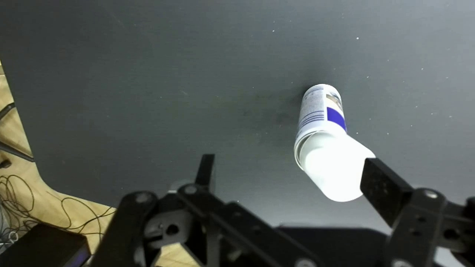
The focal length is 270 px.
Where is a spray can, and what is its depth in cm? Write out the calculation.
Location: (330, 154)
Edges: (297, 163), (347, 134)
Apparent size = √((347 - 297)² + (163 - 134)²) = 58 px
Real size ≈ 6.1 cm
Depth = focal length · real size / apparent size = 270 · 6.1 / 58 = 28.4 cm
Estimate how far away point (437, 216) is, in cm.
9.4
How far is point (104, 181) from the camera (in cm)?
68.1
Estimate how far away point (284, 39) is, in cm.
41.8
